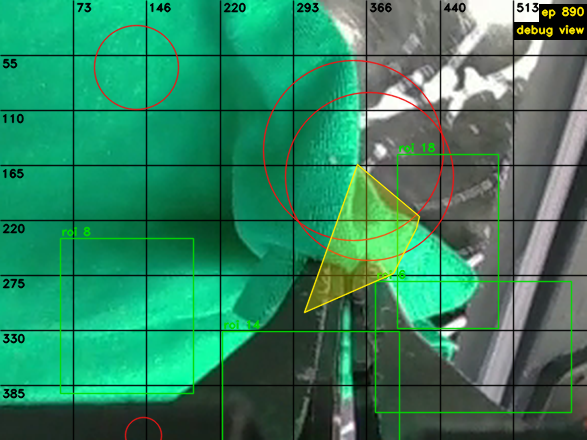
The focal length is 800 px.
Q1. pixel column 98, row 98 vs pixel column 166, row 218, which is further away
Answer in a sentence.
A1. Of pixel column 98, row 98 and pixel column 166, row 218, the camera is farther from pixel column 166, row 218.

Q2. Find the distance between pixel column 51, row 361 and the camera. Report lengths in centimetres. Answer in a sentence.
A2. Seen from the camera, pixel column 51, row 361 lies at a depth of 20.3 cm.

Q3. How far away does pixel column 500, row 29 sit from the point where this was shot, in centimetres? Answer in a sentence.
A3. The range from the camera to pixel column 500, row 29 is 19.8 cm.

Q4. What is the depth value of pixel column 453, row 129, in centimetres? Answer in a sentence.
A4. The image puts pixel column 453, row 129 at a depth of 21.6 cm.

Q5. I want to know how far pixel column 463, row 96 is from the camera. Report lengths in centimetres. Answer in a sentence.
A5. The range from the camera to pixel column 463, row 96 is 20.8 cm.

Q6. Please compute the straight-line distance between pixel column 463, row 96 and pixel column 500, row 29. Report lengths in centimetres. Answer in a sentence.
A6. The distance from pixel column 463, row 96 to pixel column 500, row 29 is 2.0 cm.

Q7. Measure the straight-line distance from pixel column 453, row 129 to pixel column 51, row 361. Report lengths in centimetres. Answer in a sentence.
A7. Between pixel column 453, row 129 and pixel column 51, row 361, the distance is 12.0 cm.

